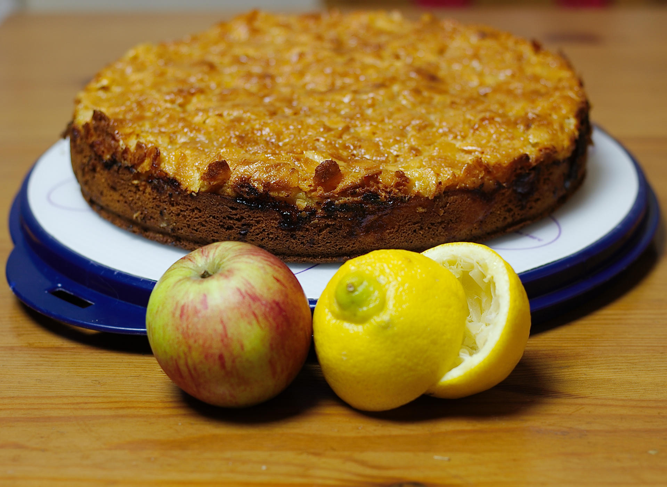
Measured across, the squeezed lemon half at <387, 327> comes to seven centimetres.
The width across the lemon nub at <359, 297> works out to two centimetres.
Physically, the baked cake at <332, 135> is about twenty-six centimetres in length.
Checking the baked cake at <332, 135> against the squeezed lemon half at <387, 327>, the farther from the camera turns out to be the baked cake.
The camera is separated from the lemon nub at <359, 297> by forty-five centimetres.
